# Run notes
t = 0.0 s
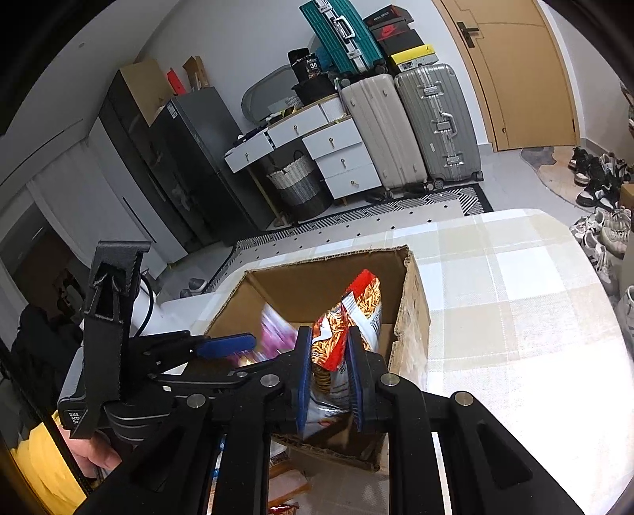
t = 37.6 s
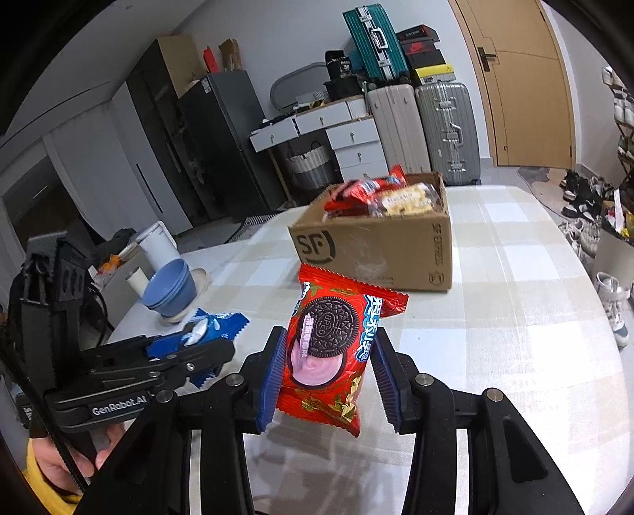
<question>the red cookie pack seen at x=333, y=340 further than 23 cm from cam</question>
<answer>No</answer>
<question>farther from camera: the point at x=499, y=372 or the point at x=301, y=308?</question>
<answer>The point at x=499, y=372</answer>
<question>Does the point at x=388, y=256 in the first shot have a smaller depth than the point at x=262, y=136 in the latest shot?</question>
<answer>Yes</answer>
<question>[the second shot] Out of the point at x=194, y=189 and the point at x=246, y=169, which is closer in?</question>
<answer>The point at x=246, y=169</answer>
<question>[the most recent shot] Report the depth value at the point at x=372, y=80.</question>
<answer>Around 132.5 cm</answer>
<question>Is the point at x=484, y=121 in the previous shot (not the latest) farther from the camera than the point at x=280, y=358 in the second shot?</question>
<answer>Yes</answer>
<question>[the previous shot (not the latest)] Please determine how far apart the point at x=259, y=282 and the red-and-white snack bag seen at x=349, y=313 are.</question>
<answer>Around 19.5 cm</answer>
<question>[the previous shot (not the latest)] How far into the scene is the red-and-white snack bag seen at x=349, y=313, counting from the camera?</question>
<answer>Around 13.8 cm</answer>
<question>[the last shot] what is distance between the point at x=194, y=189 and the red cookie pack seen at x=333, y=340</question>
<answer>Around 322.9 cm</answer>
